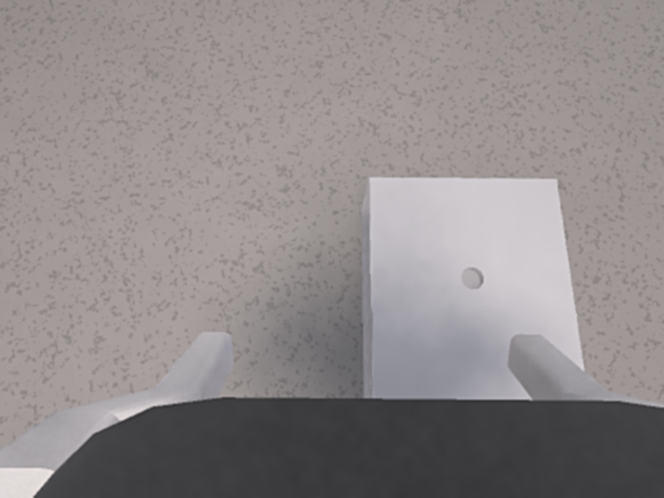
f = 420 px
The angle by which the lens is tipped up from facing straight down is 15 deg.
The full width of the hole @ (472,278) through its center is 1.1cm.
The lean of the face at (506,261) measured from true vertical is 90 deg.
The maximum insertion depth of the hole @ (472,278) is 0.6cm.
